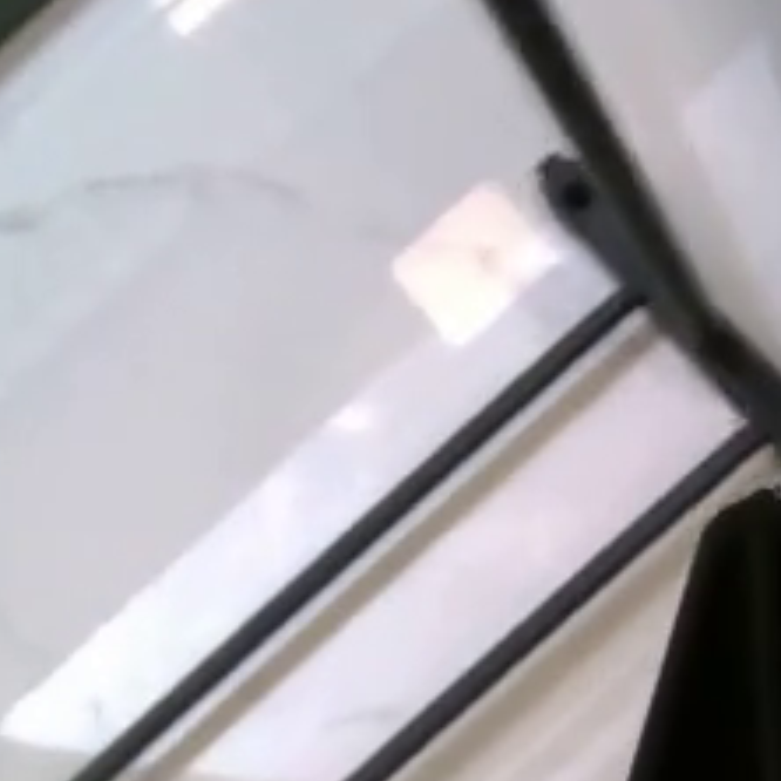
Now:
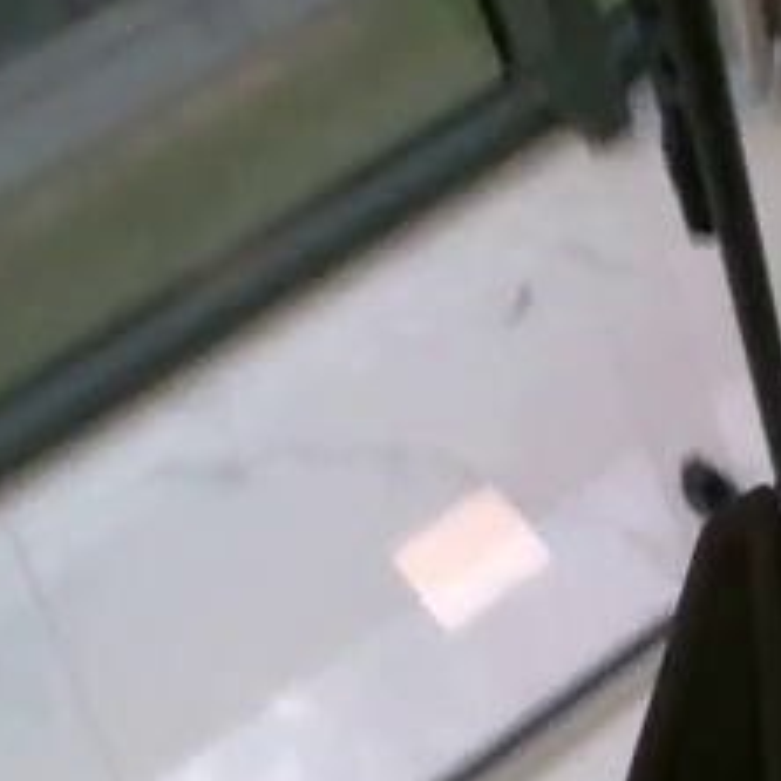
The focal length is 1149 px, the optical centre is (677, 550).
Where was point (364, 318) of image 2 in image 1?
[163, 3]
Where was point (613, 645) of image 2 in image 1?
[471, 416]
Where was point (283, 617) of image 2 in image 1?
[93, 406]
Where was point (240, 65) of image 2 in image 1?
out of view
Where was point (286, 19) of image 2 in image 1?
out of view
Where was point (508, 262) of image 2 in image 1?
out of view
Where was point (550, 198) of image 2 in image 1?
out of view
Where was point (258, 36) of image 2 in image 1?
out of view
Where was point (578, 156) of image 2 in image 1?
out of view
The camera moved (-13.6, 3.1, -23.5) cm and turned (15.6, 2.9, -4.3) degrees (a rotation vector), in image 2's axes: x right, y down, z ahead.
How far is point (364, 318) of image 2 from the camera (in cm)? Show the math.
In image 1: (163, 3)
Lens distortion: small
Corrected for the turn = (163, 3) rotated by (-15.6, -2.9, 4.3) degrees = (170, 307)
Shift in x = 170 − 364 = -194 px
Pixels from centre = 170 − 677 = -507 px
Depth = (focal length × move right − pixels from centre × move ahead) / shift = (1149 × (-13.6) − (-507) × (-23.5)) / (-194) = (-15626.4 − 11914.5) / (-194) = -27540.9 / (-194) = 142.0 cm
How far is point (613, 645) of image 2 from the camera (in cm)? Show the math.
In image 1: (471, 416)
Lens distortion: small
Corrected for the turn = (471, 416) rotated by (-15.6, -2.9, 4.3) degrees = (408, 713)
Shift in x = 408 − 613 = -205 px
Pixels from centre = 408 − 677 = -269 px
Depth = (focal length × move right − pixels from centre × move ahead) / shift = (1149 × (-13.6) − (-269) × (-23.5)) / (-205) = (-15626.4 − 6321.5) / (-205) = -21947.9 / (-205) = 107.1 cm
